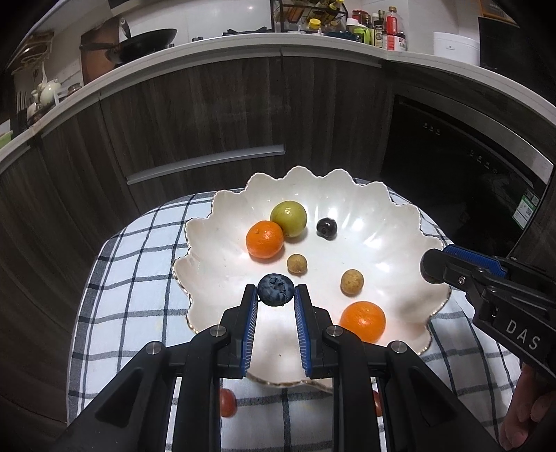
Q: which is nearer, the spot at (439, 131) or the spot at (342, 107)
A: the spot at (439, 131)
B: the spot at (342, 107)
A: A
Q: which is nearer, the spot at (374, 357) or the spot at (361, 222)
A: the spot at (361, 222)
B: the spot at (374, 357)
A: B
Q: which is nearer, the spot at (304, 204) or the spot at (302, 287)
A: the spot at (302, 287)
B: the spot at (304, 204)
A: A
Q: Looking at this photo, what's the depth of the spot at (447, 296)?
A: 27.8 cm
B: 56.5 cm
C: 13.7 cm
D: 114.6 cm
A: C
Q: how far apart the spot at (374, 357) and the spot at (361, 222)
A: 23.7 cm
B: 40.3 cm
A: A
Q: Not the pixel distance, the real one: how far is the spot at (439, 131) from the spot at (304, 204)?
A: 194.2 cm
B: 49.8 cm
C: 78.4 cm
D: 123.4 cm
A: B
